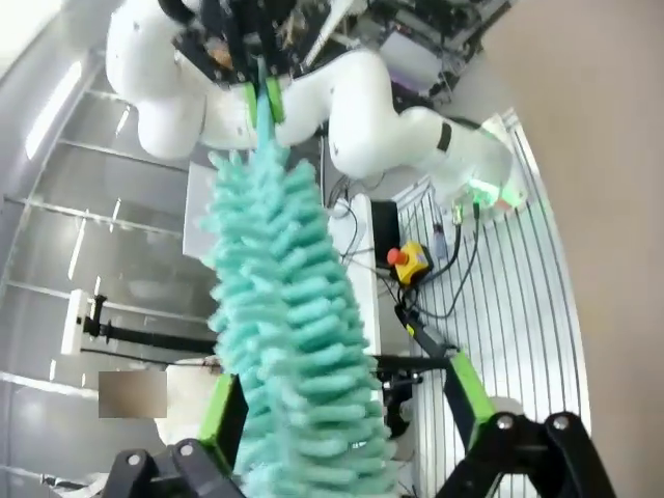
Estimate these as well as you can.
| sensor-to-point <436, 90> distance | 220 cm. |
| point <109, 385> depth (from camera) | 140 cm. |
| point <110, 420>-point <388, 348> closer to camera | Point <388, 348>. |
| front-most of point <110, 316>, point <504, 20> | Point <504, 20>. |
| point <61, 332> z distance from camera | 205 cm. |
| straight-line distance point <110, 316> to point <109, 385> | 104 cm. |
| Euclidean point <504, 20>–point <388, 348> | 80 cm. |
